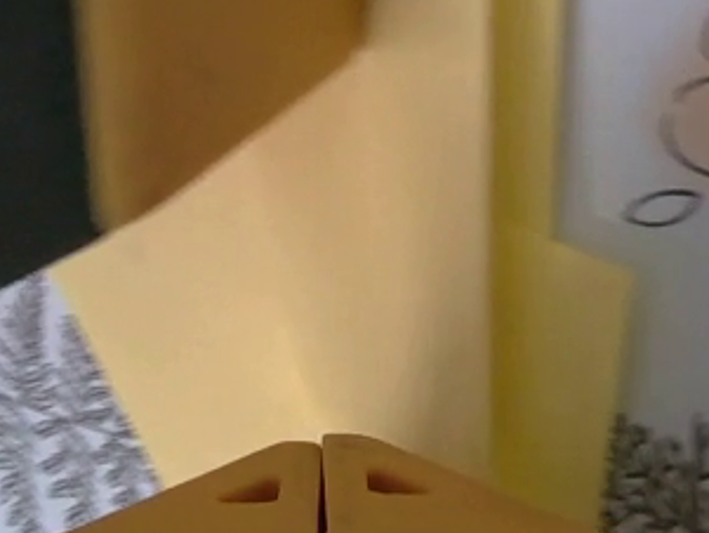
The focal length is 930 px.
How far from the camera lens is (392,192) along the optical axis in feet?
0.332

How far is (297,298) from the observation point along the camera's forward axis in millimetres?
115

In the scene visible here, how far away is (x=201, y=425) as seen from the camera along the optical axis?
134 mm

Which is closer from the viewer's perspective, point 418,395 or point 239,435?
point 418,395

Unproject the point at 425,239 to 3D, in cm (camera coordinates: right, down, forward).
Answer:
(0.7, -0.3, 10.0)

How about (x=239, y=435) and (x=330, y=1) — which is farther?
(x=239, y=435)

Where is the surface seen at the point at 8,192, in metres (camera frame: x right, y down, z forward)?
(-0.027, -0.006, 0.071)

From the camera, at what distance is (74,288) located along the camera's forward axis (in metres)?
0.148

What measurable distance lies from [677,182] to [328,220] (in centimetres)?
4.0

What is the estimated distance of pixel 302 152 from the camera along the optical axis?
0.108 metres

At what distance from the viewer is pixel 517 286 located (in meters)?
0.096

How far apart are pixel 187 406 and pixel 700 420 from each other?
0.073m

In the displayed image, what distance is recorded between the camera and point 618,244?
89 mm

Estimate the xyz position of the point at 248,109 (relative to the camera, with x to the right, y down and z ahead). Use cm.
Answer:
(-1.0, -1.4, 8.3)

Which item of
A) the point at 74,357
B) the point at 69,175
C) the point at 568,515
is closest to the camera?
the point at 69,175

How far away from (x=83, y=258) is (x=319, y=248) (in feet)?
0.168

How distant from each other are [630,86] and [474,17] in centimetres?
1.6

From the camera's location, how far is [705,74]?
0.263 feet

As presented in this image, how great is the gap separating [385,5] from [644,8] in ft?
0.088

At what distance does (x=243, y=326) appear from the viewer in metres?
0.123

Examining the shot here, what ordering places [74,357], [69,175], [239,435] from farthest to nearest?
1. [74,357]
2. [239,435]
3. [69,175]

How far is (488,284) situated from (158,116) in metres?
0.040
